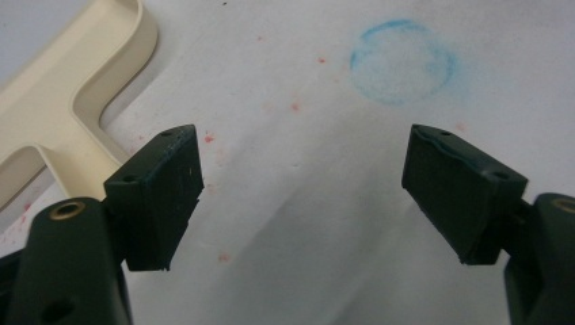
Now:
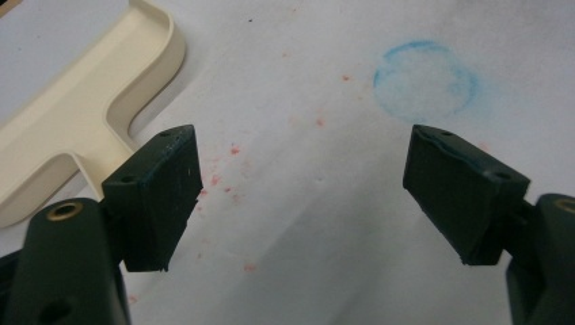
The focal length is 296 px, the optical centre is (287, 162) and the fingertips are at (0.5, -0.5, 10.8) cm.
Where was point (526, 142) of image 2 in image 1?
[503, 122]
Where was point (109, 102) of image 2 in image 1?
[75, 91]
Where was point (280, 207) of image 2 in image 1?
[255, 196]
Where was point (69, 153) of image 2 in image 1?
[35, 147]
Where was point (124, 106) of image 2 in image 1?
[92, 95]
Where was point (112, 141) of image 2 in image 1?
[81, 133]
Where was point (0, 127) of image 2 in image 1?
out of view
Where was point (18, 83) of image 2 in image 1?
out of view
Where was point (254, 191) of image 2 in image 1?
[228, 180]
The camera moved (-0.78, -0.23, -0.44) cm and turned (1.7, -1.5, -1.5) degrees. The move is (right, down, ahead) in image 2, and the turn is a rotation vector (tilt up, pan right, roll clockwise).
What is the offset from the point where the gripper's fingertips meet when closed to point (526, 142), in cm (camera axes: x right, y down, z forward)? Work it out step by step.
In image 1: (503, 122)
Lens distortion: small
Corrected for the turn = (503, 122) rotated by (-1.7, 1.5, 1.5) degrees = (515, 136)
Shift in x = 515 - 526 = -11 px
Pixels from centre = 515 - 287 = 228 px
Depth = (focal length * move right - pixels from centre * move ahead) / shift = (296 * (-0.78) - 228 * (-0.44)) / (-11) = (-230.88 - (-100.32)) / (-11) = -130.56 / (-11) = 11.9 cm
Right of the camera: about 9.8 cm
Down from the camera: about -0.8 cm
Offset = (right, down, depth) - fingertips = (9.8, -0.8, 11.9) - (0.5, -0.5, 10.8) = (9.3, -0.3, 1.1) cm
Is that point where the fingertips would close? no
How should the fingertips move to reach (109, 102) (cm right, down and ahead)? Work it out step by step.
In image 1: (75, 91)
Lens distortion: small
Corrected for the turn = (75, 91) rotated by (-1.7, 1.5, 1.5) degrees = (90, 96)
Shift in x = 90 - 109 = -19 px
Pixels from centre = 90 - 287 = -197 px
Depth = (focal length * move right - pixels from centre * move ahead) / shift = (296 * (-0.78) - (-197) * (-0.44)) / (-19) = (-230.88 - 86.68) / (-19) = -317.56 / (-19) = 16.7 cm
Right of the camera: about -10.2 cm
Down from the camera: about -3.5 cm
Offset = (right, down, depth) - fingertips = (-10.2, -3.5, 16.7) - (0.5, -0.5, 10.8) = (-10.7, -3.0, 5.9) cm
Is that point where the fingertips would close? no
